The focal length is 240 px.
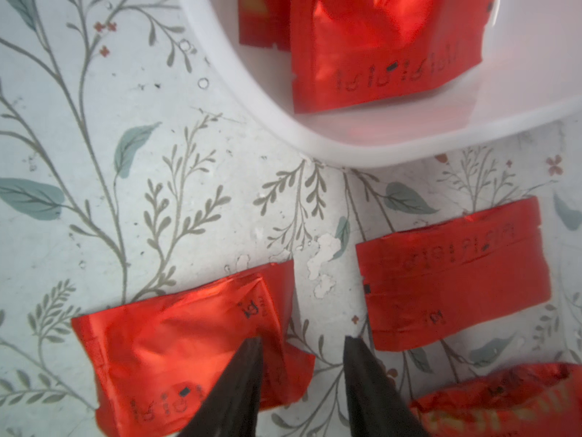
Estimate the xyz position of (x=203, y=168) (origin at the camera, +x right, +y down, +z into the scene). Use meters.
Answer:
(-0.041, -0.022, 0.118)

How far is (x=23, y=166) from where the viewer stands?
110 mm

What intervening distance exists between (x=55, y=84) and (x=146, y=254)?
7.9 centimetres

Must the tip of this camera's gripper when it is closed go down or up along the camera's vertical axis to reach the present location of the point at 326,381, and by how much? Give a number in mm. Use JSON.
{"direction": "down", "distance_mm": 28}

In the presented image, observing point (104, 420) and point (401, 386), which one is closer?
point (104, 420)

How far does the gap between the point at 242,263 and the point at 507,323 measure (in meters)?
0.154

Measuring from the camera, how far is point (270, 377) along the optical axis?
4.16 inches

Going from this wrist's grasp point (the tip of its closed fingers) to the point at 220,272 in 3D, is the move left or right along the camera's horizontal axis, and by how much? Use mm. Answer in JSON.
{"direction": "left", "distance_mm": 38}

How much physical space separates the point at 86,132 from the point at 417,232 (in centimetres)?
15.9

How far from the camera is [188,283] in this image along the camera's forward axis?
118 mm

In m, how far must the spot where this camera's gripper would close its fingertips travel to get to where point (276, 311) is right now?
0.019

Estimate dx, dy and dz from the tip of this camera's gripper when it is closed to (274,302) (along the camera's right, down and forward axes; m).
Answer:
(-0.012, -0.015, 0.010)

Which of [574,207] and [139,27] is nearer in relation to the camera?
[139,27]

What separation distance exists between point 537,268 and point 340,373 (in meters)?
0.121

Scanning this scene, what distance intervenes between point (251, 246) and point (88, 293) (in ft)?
0.242

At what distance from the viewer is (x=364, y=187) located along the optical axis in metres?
0.126

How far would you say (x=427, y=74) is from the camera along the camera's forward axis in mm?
113

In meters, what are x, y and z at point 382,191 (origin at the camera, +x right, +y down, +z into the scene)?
(0.049, -0.014, 0.127)

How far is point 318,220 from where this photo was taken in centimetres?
12.4

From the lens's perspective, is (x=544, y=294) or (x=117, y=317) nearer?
(x=117, y=317)

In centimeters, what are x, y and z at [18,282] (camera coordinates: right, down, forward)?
(-11.6, 2.6, 11.0)

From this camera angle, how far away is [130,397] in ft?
0.347

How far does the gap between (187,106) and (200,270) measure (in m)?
0.072

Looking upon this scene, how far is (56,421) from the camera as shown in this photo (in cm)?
11.3

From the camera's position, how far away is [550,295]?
130mm
